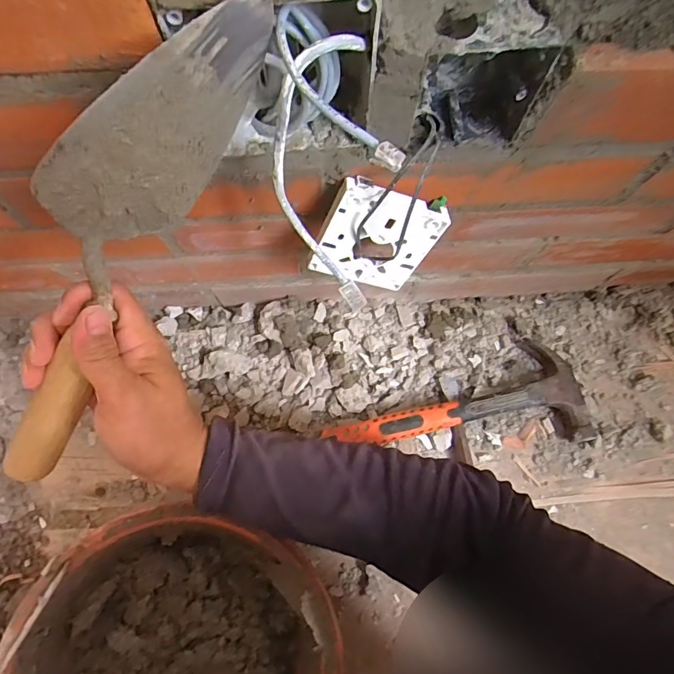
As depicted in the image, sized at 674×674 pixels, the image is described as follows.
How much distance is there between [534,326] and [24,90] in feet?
1.751

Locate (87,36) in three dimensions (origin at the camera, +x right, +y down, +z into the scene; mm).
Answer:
(-117, -141, 210)

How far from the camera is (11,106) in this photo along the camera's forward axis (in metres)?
0.245

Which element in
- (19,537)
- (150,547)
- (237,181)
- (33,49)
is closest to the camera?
(33,49)

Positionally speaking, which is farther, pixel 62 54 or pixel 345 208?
pixel 345 208

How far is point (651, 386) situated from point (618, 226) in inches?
8.92

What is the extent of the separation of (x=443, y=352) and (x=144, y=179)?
15.25 inches

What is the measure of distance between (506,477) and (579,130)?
1.208 feet

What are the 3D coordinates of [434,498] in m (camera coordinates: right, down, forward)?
(0.066, 0.109, 0.303)

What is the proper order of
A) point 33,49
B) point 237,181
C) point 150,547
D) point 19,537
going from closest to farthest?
1. point 33,49
2. point 237,181
3. point 150,547
4. point 19,537

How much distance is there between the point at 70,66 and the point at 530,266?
45.2 cm

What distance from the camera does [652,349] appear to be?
0.558 metres

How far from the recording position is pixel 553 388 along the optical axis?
1.677 feet

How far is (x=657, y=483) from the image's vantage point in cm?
51.9

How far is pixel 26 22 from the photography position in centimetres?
20.2

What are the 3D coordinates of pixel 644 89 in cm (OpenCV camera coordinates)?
(17.7, -14.3, 26.1)

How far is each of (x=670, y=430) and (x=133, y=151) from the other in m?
0.604

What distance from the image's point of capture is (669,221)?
42.1 centimetres

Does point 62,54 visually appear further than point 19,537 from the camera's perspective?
No

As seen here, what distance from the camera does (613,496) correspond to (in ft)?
1.685

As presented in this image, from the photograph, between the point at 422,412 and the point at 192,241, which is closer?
the point at 192,241

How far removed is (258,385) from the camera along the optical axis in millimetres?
532

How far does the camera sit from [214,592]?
383mm
